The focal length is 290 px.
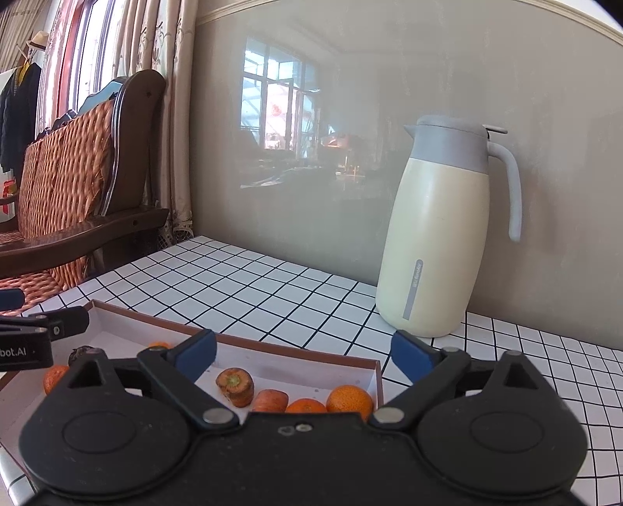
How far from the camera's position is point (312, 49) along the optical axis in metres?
0.424

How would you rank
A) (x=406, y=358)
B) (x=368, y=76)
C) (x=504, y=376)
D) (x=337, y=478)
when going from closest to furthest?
(x=337, y=478) → (x=504, y=376) → (x=406, y=358) → (x=368, y=76)

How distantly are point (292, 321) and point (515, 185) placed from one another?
0.325 m

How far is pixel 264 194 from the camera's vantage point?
1.882 ft

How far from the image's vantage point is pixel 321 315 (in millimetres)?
390

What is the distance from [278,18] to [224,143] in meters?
0.304

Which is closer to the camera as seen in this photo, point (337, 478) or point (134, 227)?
point (337, 478)

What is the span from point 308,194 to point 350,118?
161mm

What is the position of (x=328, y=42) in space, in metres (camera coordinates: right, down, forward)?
(0.040, -0.398, 0.406)

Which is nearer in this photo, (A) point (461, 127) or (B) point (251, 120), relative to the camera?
(A) point (461, 127)

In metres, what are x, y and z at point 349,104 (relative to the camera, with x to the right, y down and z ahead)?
(0.073, -0.272, 0.435)

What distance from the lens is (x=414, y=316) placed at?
1.115 feet

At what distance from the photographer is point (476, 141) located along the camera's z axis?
10.34 inches

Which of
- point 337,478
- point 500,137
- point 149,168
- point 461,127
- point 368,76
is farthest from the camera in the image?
point 149,168

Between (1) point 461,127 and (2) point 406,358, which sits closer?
(2) point 406,358

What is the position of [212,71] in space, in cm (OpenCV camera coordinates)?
(-21.5, -44.5, 53.3)

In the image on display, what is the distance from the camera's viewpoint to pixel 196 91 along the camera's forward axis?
571 millimetres

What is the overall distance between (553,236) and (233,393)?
19.36 inches

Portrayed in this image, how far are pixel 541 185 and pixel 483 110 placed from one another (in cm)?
14.7

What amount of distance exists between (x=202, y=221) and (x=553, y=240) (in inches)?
29.13

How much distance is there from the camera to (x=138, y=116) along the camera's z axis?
1.660ft

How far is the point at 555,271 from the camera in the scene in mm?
344

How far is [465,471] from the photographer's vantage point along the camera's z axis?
0.119ft
